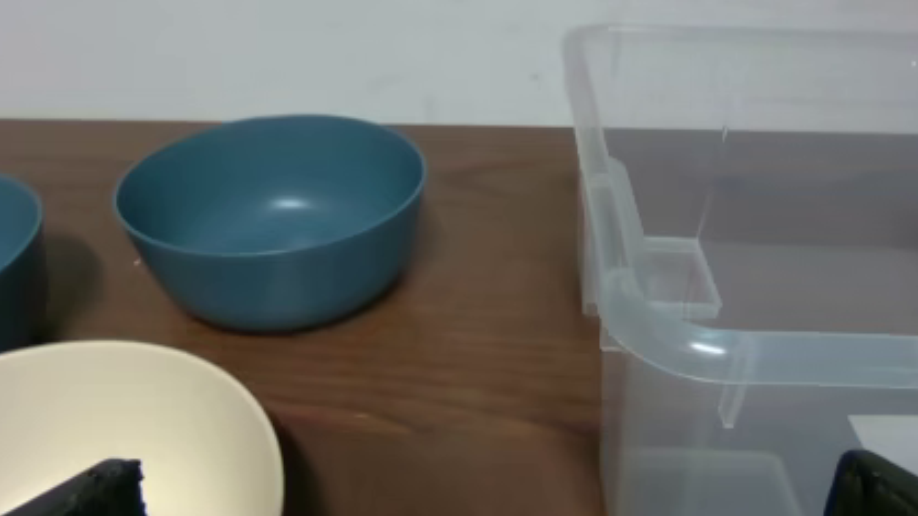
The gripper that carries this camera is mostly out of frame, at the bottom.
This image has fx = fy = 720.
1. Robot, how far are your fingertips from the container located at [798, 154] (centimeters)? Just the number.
37.4
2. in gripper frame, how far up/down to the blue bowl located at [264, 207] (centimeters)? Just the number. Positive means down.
11.4
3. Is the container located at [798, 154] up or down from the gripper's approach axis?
down
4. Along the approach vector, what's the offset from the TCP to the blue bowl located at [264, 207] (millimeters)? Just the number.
358
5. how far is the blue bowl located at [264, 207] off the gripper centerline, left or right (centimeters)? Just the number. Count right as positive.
-13.6
